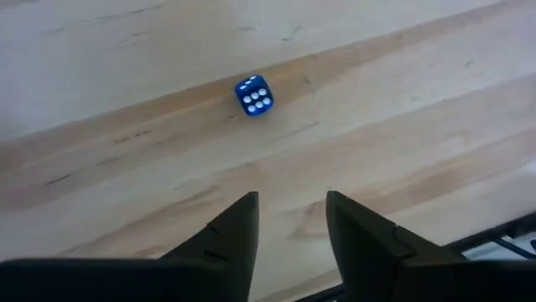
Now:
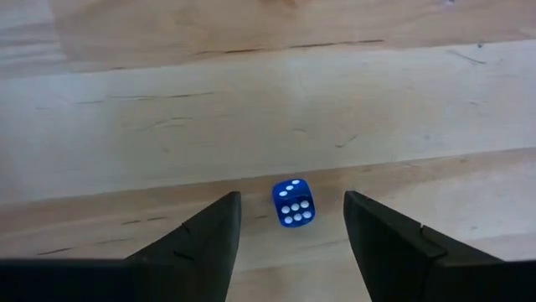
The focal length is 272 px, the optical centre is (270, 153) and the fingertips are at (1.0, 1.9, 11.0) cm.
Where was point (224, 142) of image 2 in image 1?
[185, 50]
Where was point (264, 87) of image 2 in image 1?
out of view
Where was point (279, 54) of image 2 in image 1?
out of view
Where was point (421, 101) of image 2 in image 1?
out of view
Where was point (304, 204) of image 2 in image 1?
[262, 92]
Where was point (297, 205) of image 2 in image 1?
[256, 93]
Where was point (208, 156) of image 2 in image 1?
[174, 66]
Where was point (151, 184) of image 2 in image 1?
[130, 101]
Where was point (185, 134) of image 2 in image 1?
[149, 49]
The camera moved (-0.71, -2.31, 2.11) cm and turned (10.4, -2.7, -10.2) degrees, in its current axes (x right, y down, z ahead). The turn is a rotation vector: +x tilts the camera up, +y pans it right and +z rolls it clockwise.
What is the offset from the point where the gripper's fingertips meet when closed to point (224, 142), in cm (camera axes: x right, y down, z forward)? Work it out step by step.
In image 1: (185, 50)
Lens distortion: small
Corrected for the turn = (185, 50) rotated by (-10.4, 2.7, 10.2) degrees = (217, 93)
Shift in y = 93 − 142 = -49 px
Pixels from centre = 93 − 153 = -60 px
Depth = (focal length × move down − pixels from centre × move ahead) / shift = (272 × (-2.31) − (-60) × 2.11) / (-49) = (-628.32 − (-126.6)) / (-49) = -501.72 / (-49) = 10.2 cm
Right of the camera = (x − centre x) × depth / focal length = (224 − 270) × 10.2 / 272 = -1.7 cm
Down from the camera = (y − centre y) × depth / focal length = (142 − 153) × 10.2 / 272 = -0.4 cm
Offset = (right, down, depth) − fingertips = (-1.7, -0.4, 10.2) − (1.0, 1.9, 11.0) = (-2.7, -2.3, -0.8) cm
Between the fingers? no
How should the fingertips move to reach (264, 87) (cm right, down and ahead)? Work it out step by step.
In image 1: out of view, so can't triangulate
Depth ≈ 9.5 cm
Right of the camera = (x − centre x) × depth / focal length = (264 − 270) × 9.5 / 272 = -0.2 cm
Down from the camera = (y − centre y) × depth / focal length = (87 − 153) × 9.5 / 272 = -2.3 cm
Offset = (right, down, depth) − fingertips = (-0.2, -2.3, 9.5) − (1.0, 1.9, 11.0) = (-1.2, -4.2, -1.5) cm
Between the fingers? no
